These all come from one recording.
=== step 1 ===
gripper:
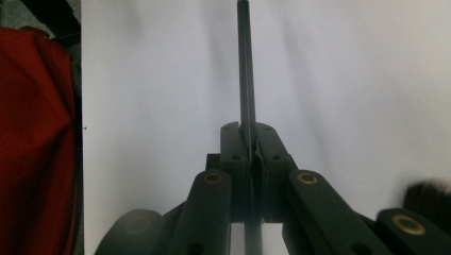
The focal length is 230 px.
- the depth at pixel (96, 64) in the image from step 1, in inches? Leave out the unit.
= 7.5
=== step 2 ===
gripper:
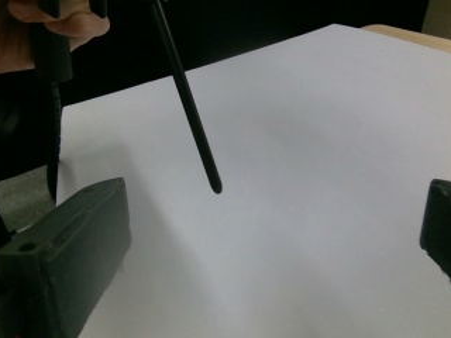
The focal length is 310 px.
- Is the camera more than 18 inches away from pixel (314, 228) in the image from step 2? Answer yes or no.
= No.
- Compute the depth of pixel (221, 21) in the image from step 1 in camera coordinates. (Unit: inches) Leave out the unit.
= 7.6
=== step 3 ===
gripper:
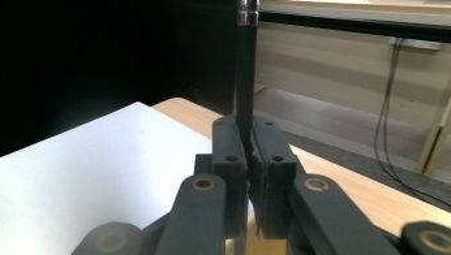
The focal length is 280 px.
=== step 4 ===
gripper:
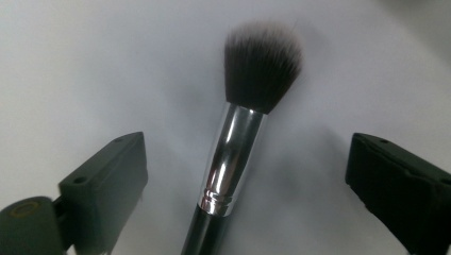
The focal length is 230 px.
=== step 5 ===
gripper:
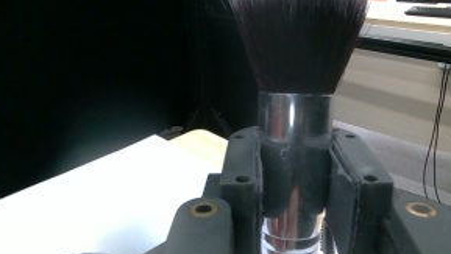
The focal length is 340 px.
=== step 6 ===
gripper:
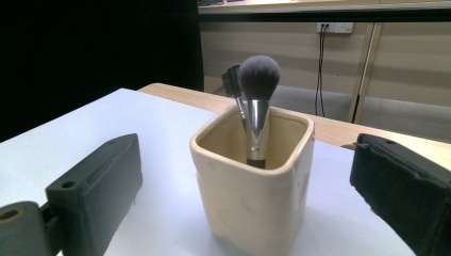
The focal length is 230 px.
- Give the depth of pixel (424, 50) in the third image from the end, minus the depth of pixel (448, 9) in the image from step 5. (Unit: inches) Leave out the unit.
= -46.7
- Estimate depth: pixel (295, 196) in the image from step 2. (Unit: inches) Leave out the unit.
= 9.6
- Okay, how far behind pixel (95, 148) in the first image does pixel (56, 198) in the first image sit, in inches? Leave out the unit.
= 1.5
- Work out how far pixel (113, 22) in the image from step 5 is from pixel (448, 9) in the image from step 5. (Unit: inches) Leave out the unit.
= 51.0
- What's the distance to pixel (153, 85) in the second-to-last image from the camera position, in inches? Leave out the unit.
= 54.8
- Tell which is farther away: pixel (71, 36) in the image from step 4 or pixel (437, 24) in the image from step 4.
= pixel (71, 36) in the image from step 4
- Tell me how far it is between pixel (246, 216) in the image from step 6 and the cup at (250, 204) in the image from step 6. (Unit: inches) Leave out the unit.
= 0.6
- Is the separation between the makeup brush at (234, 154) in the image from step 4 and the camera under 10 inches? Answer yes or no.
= Yes.
